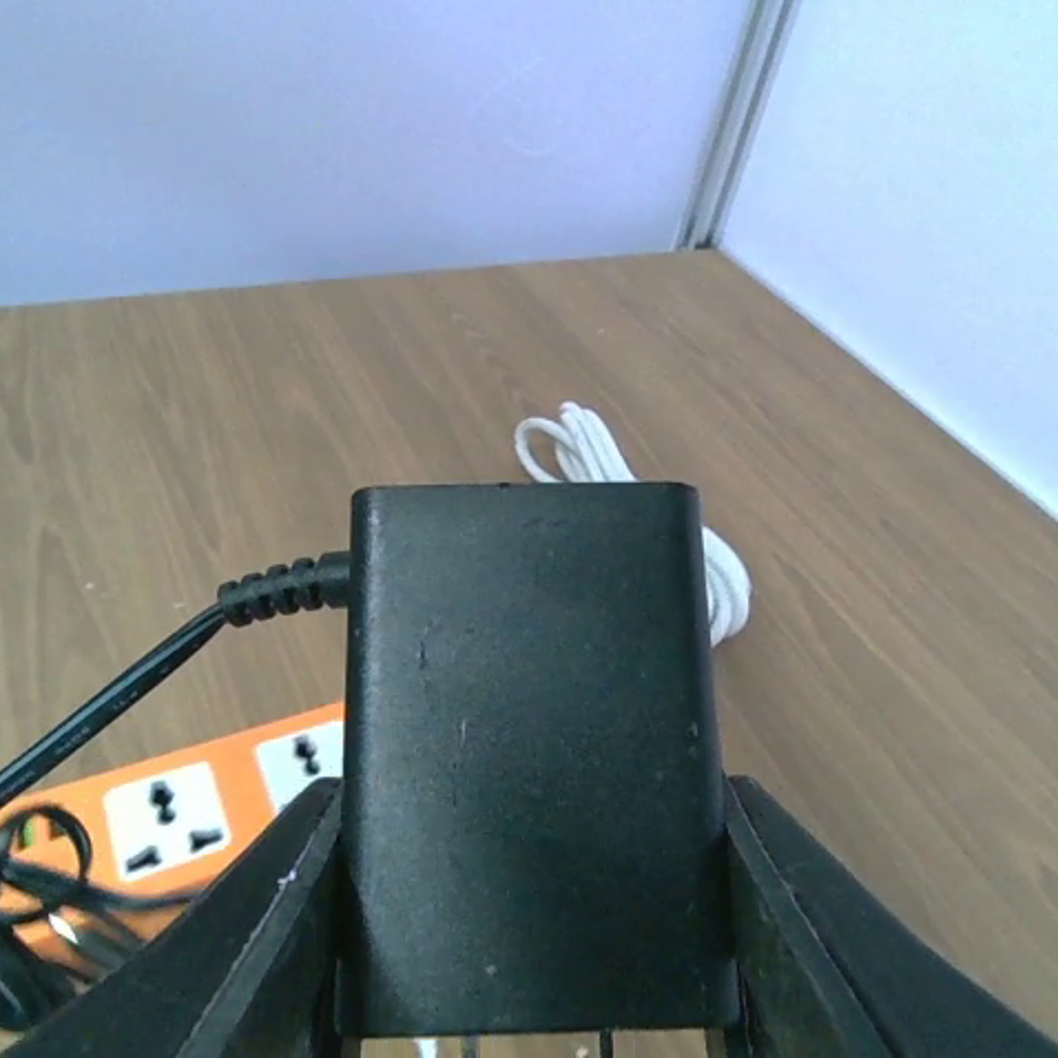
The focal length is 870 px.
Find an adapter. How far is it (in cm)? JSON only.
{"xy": [534, 769], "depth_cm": 7.7}
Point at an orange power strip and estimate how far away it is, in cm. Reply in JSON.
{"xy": [169, 820], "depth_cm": 28.4}
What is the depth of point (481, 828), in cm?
7.6
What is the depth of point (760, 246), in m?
0.772
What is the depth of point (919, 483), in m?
0.563
